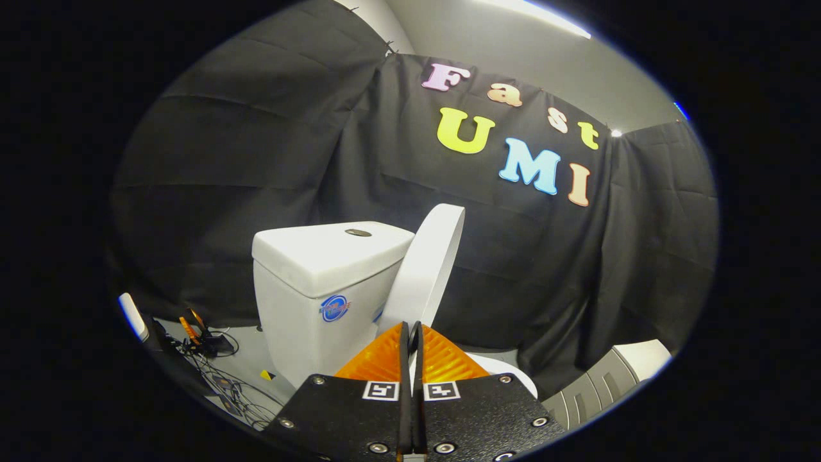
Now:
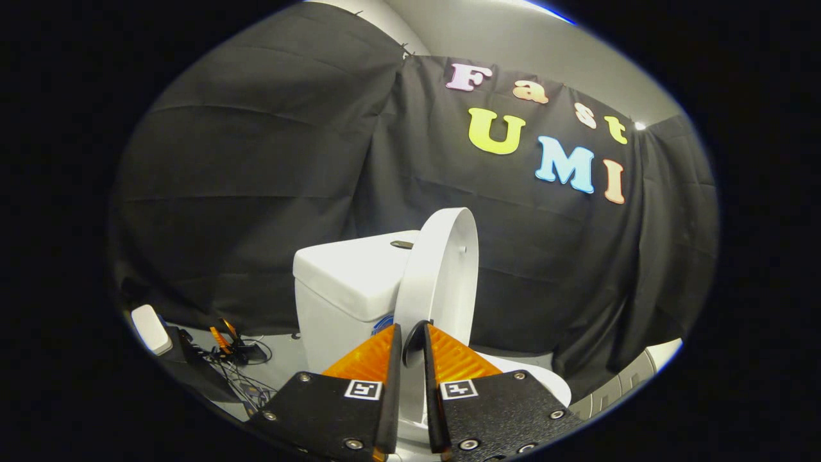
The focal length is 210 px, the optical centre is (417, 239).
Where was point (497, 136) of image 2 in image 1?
[465, 136]
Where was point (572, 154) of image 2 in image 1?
[538, 156]
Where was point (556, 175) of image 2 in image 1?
[520, 176]
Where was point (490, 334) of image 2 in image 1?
[452, 329]
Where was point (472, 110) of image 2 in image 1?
[444, 110]
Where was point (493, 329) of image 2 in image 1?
[454, 324]
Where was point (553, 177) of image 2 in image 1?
[516, 177]
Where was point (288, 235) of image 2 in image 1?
[254, 224]
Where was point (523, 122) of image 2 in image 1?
[493, 123]
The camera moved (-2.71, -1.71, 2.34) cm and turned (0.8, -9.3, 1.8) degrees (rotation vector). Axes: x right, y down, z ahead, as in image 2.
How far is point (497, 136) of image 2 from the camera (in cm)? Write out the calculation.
Same point in image 1: (465, 136)
Lens distortion: too large to triangulate
Depth ≈ 101.2 cm
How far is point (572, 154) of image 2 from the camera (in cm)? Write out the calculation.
Same point in image 1: (538, 156)
Lens distortion: too large to triangulate
Depth ≈ 89.6 cm
